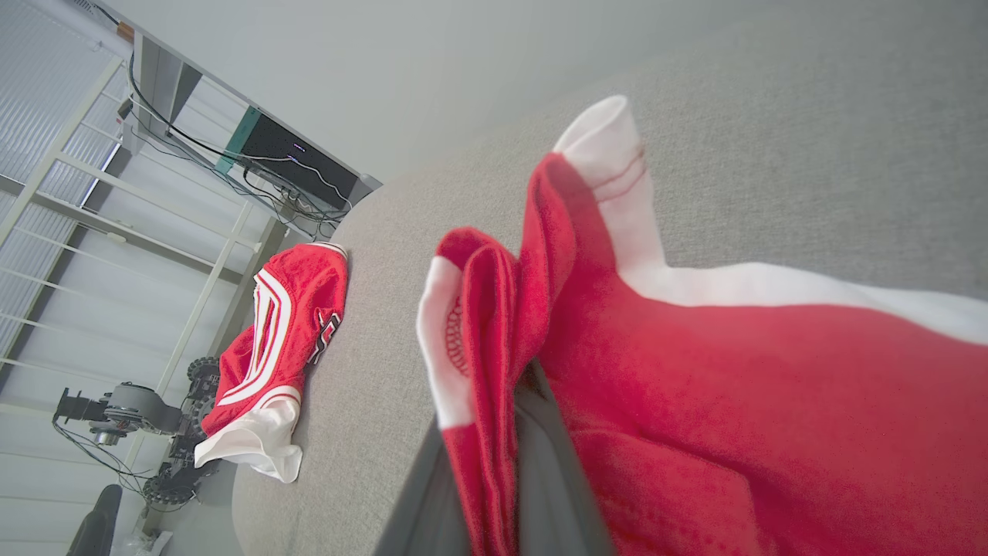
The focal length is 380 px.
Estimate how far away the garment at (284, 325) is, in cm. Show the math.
Real span ≈ 24.1 cm
Edge pixels: (245, 463), (308, 243)
Span in the image = √((308 − 245)² + (463 − 243)²) = 229 px
Depth = focal length × real span / span in the image = 380 × 24.1 / 229 = 40.0 cm
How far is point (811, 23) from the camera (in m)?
0.21
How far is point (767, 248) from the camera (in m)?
0.16
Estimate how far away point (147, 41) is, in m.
0.74
